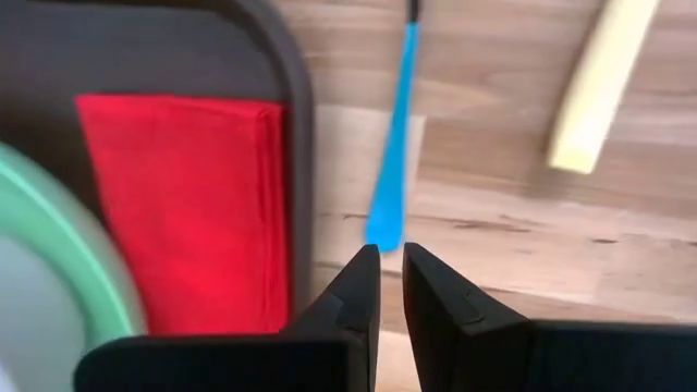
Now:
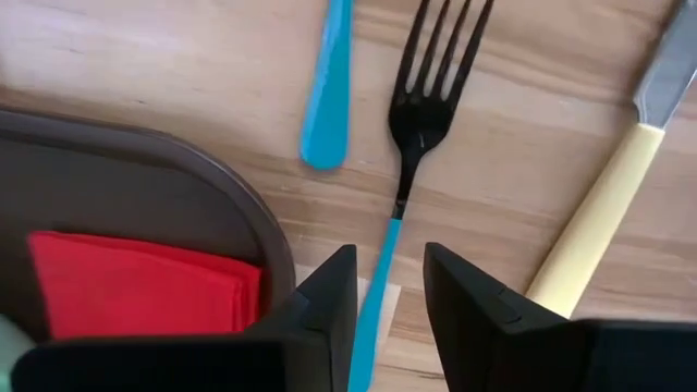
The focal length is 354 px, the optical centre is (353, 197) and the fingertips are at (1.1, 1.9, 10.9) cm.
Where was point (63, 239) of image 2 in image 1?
[107, 102]
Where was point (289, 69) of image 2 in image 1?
out of view
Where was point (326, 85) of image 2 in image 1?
out of view
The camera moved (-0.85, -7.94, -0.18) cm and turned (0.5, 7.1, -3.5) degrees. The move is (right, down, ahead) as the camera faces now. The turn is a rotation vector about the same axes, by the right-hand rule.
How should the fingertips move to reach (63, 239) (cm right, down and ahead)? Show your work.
In image 1: (107, 102)
Lens distortion: small
With the camera's turn undone = (107, 102) rotated by (-0.5, -7.1, 3.5) degrees = (43, 78)
Shift in y = 78 - 239 = -161 px
Pixels from centre = 78 - 197 = -119 px
Depth = (focal length × move down - pixels from centre × move ahead) / shift = (354 × (-7.94) - (-119) × (-0.18)) / (-161) = (-2810.76 - 21.42) / (-161) = -2832.18 / (-161) = 17.6 cm
Right of the camera ≈ -14.6 cm
Down from the camera ≈ 2.1 cm
Offset = (right, down, depth) - fingertips = (-14.6, 2.1, 17.6) - (1.1, 1.9, 10.9) = (-15.7, 0.2, 6.7) cm
Is that point where the fingertips would close? no
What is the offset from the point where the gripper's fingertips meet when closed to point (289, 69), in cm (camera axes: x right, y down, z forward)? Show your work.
In image 1: out of view, so can't triangulate
Estimated depth ≈ 14.5 cm
Right of the camera = (x - centre x) × depth / focal length = (289 - 353) × 14.5 / 354 = -2.6 cm
Down from the camera = (y - centre y) × depth / focal length = (69 - 197) × 14.5 / 354 = -5.2 cm
Offset = (right, down, depth) - fingertips = (-2.6, -5.2, 14.5) - (1.1, 1.9, 10.9) = (-3.7, -7.1, 3.6) cm
Is that point where the fingertips would close? no
